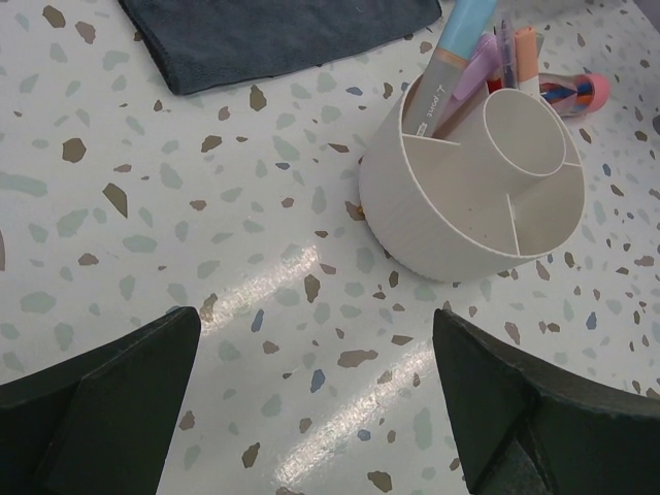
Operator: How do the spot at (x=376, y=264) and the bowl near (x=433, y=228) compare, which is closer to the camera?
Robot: Pretty sure it's the bowl near (x=433, y=228).
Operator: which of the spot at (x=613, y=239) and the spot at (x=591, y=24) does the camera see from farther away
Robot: The spot at (x=591, y=24) is more distant.
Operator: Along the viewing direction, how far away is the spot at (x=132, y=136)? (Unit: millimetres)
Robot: Estimated at 286 millimeters.
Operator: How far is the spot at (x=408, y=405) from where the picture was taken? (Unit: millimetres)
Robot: Roughly 290 millimeters from the viewpoint.
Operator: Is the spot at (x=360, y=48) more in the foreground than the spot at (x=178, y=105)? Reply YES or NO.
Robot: NO
